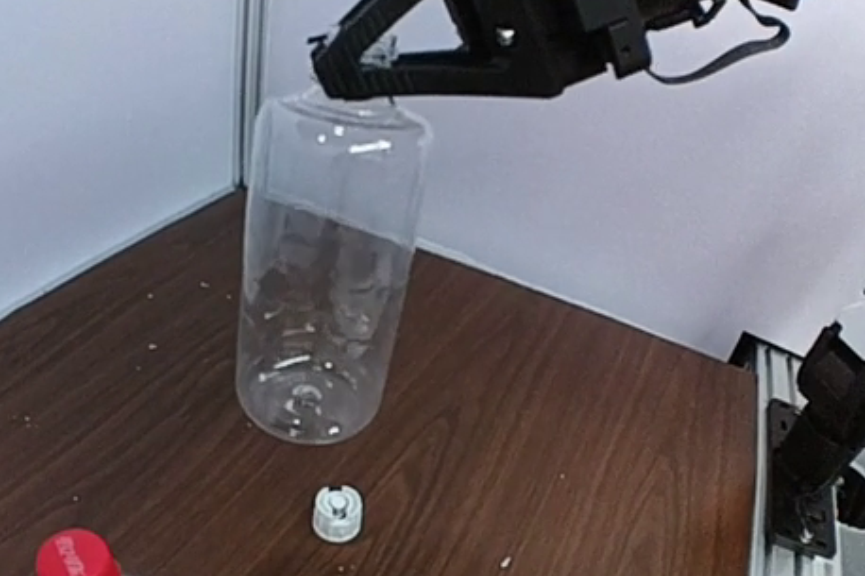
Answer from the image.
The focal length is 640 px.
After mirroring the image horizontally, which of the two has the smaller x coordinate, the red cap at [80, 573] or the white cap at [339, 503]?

The white cap.

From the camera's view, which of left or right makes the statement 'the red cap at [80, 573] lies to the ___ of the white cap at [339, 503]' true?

Left.

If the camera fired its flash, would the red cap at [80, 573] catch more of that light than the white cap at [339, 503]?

Yes.

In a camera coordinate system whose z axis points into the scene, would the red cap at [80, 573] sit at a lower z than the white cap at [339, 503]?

Yes.

